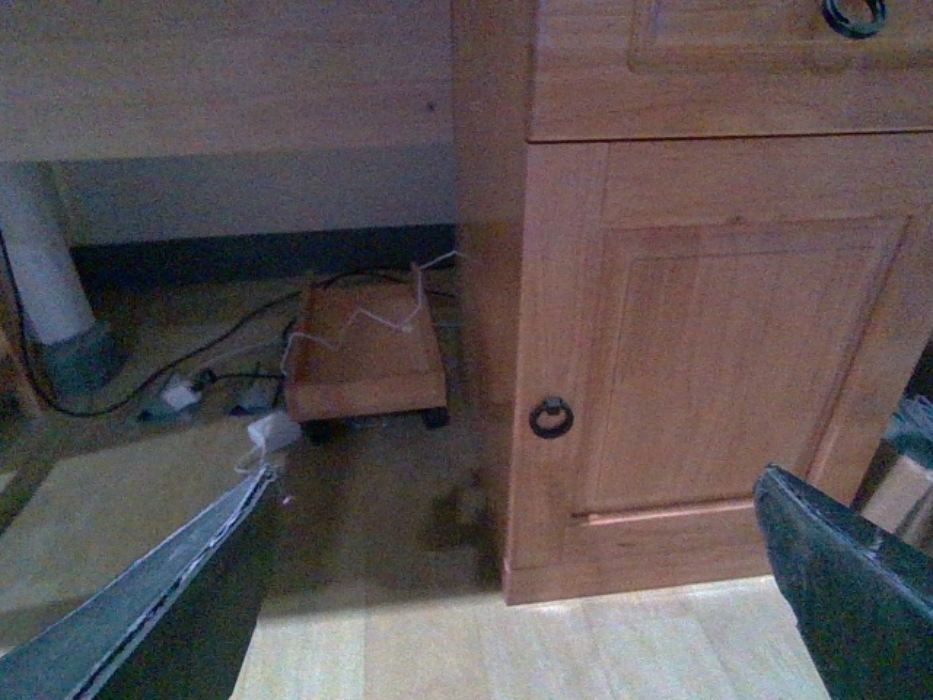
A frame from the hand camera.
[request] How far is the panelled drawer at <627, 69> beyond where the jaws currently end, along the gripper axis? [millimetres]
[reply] 346mm
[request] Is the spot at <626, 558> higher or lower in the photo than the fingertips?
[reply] lower
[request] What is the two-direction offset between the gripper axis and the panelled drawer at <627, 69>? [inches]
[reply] right: 3.8in and up: 1.7in
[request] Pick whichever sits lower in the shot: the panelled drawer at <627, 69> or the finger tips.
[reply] the finger tips
